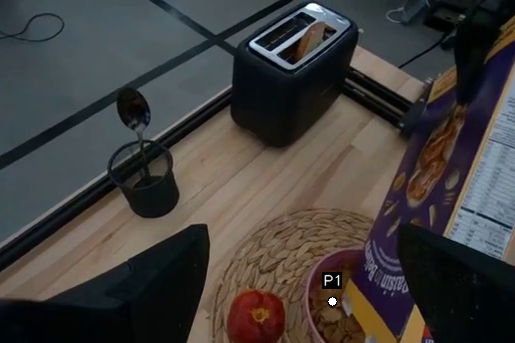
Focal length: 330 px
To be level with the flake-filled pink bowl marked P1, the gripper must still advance 26.3 centimetres.
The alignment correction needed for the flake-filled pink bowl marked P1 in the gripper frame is 6.2 centimetres to the right and 24.5 centimetres down.
